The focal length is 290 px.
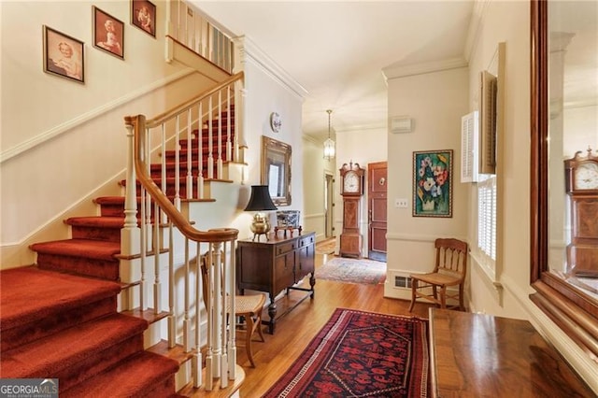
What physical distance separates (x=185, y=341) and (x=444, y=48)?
148 inches

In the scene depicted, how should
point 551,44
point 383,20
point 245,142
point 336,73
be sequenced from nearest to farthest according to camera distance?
point 551,44, point 383,20, point 245,142, point 336,73

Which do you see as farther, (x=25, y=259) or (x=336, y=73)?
(x=336, y=73)

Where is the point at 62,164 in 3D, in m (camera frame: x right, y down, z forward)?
(-2.16, -0.31, 2.61)

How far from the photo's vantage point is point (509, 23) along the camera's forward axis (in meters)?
1.64

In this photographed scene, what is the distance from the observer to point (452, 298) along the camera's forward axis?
11.6 ft

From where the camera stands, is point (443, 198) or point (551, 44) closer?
point (551, 44)

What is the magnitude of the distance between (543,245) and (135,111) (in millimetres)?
3726

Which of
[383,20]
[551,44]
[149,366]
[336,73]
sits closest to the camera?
[551,44]

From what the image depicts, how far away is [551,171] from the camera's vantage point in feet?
3.40

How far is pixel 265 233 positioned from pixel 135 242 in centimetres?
143

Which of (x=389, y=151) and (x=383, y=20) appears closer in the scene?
(x=383, y=20)

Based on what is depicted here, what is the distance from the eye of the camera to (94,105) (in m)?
2.87

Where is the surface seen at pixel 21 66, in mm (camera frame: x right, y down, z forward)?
(-2220, -1056, 2285)

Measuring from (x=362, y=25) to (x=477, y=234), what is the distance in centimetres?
230

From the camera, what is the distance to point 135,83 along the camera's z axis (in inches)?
128

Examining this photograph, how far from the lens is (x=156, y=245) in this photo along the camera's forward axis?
76.0 inches

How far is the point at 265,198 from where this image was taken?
306 cm

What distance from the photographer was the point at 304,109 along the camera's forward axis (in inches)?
215

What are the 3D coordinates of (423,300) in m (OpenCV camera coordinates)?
(1.60, 1.30, 3.68)

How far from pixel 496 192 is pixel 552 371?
1.23m

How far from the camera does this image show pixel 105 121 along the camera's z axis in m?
2.97

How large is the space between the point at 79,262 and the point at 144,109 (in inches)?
77.6
